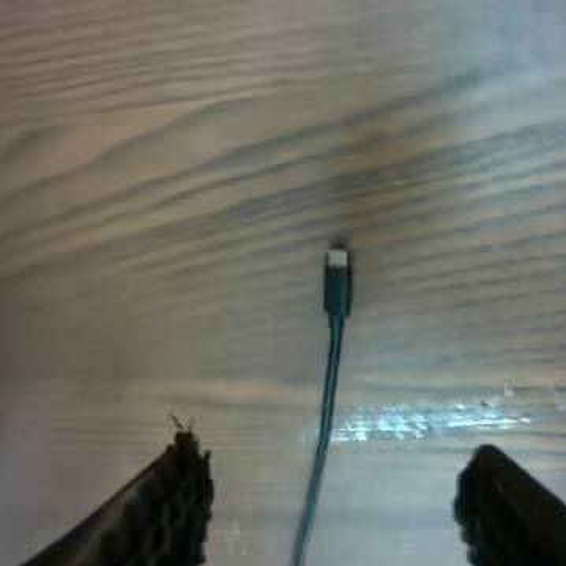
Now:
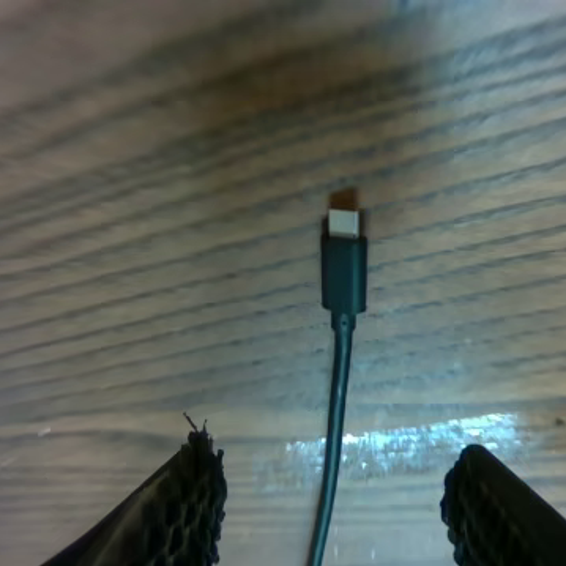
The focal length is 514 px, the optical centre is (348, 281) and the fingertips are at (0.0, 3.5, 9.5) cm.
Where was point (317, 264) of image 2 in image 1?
[321, 284]
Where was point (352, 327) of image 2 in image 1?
[342, 328]
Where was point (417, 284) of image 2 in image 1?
[384, 301]
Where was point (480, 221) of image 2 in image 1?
[424, 261]
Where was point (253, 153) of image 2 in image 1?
[282, 214]
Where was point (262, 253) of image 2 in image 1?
[286, 275]
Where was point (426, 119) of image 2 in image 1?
[390, 197]
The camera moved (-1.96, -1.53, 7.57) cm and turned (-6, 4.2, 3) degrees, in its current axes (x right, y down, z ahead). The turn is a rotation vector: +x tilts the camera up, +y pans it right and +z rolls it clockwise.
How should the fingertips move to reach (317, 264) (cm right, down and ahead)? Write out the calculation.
Match in image 1: (321, 284)
Lens distortion: small
Corrected for the turn = (321, 284) rotated by (6, -4.2, -3) degrees = (282, 232)
Parallax in x = 282 - 317 = -35 px
Pixels from centre = 282 - 348 = -66 px
Depth = (focal length * move right - pixels from centre * move ahead) / parallax = (514 * (-1.96) - (-66) * 7.57) / (-35) = (-1007.44 - (-499.62)) / (-35) = -507.82 / (-35) = 14.5 cm
Right of the camera = (x - centre x) * depth / focal length = (317 - 348) * 14.5 / 514 = -0.9 cm
Down from the camera = (y - centre y) * depth / focal length = (264 - 281) * 14.5 / 514 = -0.5 cm
Offset = (right, down, depth) - fingertips = (-0.9, -0.5, 14.5) - (0.0, 3.5, 9.5) = (-0.9, -4.0, 5.0) cm
If I closed now, would that point be between the fingertips? no
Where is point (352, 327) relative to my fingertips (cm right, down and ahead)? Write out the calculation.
Match in image 1: (342, 328)
Lens distortion: small
Corrected for the turn = (342, 328) rotated by (6, -4.2, -3) degrees = (305, 275)
Parallax in y = 275 - 327 = -52 px
Pixels from centre = 275 - 281 = -6 px
Depth = (focal length * move down - pixels from centre * move ahead) / parallax = (514 * (-1.53) - (-6) * 7.57) / (-52) = (-786.42 - (-45.42)) / (-52) = -741 / (-52) = 14.2 cm
Right of the camera = (x - centre x) * depth / focal length = (352 - 348) * 14.2 / 514 = 0.1 cm
Down from the camera = (y - centre y) * depth / focal length = (327 - 281) * 14.2 / 514 = 1.3 cm
Offset = (right, down, depth) - fingertips = (0.1, 1.3, 14.2) - (0.0, 3.5, 9.5) = (0.1, -2.2, 4.7) cm
If I closed now, would that point be between the fingertips? no
